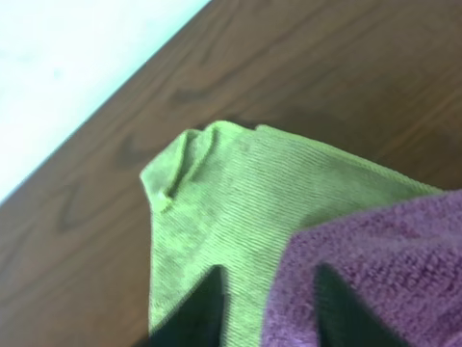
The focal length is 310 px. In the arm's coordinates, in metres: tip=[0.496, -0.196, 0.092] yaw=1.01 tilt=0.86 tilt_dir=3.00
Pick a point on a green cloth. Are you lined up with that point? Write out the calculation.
Green cloth: pixel (221, 193)
Going straight down, the gripper lands at: (340, 283)
Offset right in the picture ~ -0.064 m
Offset up in the picture ~ 0.053 m
Picture right, in the arm's axes = (cos(yaw), sin(yaw)) = (cos(1.01), sin(1.01)) = (0.532, 0.847)
Picture up, in the arm's axes = (-sin(yaw), cos(yaw)) = (-0.847, 0.532)
Move = offset right * picture right + offset up * picture up = -0.064 * (0.532, 0.847) + 0.053 * (-0.847, 0.532) = (-0.079, -0.026) m
New position = tip + move = (0.496, -0.196) + (-0.079, -0.026) = (0.417, -0.222) m
Distance to move = sqrt((-0.079)**2 + (-0.026)**2) = 0.083 m
Lined up (within 0.02 m)? 0.083 >= 0.02, so no
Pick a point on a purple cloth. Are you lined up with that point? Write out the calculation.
Purple cloth: pixel (443, 260)
Going straight down, the gripper lands at: (340, 283)
Offset right in the picture ~ 0.050 m
Offset up in the picture ~ 0.008 m
Picture right, in the arm's axes = (cos(yaw), sin(yaw)) = (cos(1.01), sin(1.01)) = (0.532, 0.847)
Picture up, in the arm's axes = (-sin(yaw), cos(yaw)) = (-0.847, 0.532)
Move = offset right * picture right + offset up * picture up = 0.050 * (0.532, 0.847) + 0.008 * (-0.847, 0.532) = (0.020, 0.047) m
New position = tip + move = (0.496, -0.196) + (0.020, 0.047) = (0.516, -0.149) m
Distance to move = sqrt(0.020**2 + 0.047**2) = 0.051 m
Lined up (within 0.02 m)? 0.051 >= 0.02, so no
